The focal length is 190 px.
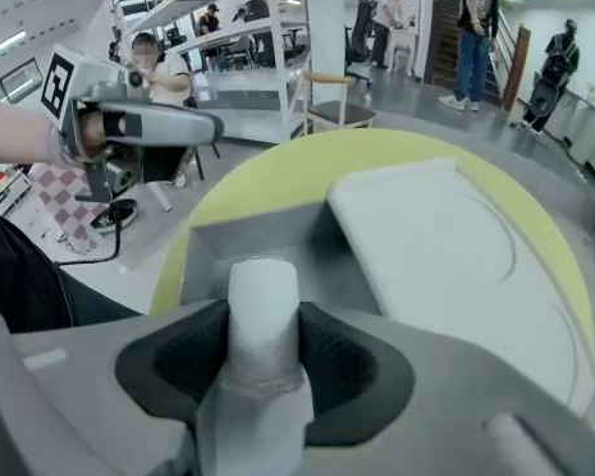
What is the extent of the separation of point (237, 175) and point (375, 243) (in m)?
0.27

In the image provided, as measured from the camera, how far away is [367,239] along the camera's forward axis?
0.12 m

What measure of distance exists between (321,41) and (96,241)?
2.65m

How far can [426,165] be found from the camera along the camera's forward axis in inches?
6.00

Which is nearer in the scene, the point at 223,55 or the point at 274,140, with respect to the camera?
the point at 274,140

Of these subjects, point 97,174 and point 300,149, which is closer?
point 97,174

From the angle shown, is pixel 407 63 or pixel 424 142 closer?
pixel 424 142

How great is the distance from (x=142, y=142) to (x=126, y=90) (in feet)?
0.28

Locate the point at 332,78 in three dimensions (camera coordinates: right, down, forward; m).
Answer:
(0.218, -0.847, 0.845)

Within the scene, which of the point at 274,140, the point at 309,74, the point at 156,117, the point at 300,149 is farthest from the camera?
the point at 274,140

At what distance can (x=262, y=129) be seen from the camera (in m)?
1.58

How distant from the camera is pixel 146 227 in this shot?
133.2 cm

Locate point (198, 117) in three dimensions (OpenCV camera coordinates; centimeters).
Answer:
(-8.2, -10.2, 13.1)

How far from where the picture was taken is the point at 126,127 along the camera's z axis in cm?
11.4

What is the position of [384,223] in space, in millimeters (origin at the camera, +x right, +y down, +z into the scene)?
(60, -9, 130)

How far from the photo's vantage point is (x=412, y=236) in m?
0.12

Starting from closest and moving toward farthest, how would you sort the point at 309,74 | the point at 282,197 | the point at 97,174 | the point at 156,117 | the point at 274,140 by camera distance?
the point at 156,117
the point at 97,174
the point at 282,197
the point at 309,74
the point at 274,140

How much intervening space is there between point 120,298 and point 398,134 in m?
1.74

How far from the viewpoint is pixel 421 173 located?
0.15m

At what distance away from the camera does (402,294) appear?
104 millimetres

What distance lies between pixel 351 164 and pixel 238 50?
4.19 m

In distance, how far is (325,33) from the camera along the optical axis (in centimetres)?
99.8

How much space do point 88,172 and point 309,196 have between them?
0.30 m
